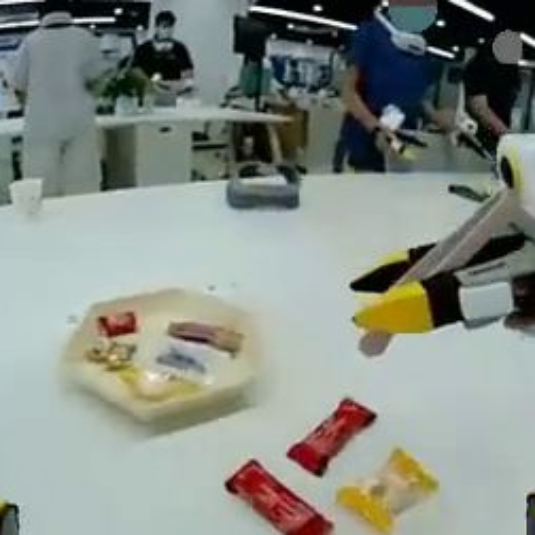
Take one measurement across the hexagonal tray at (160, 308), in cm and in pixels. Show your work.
True span ≈ 20.2 cm
Edge pixels: (62, 355), (260, 355)
Span in the image = 260 - 62 = 198 px
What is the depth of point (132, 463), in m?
0.336
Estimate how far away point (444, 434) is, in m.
0.390
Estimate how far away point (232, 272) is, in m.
0.677
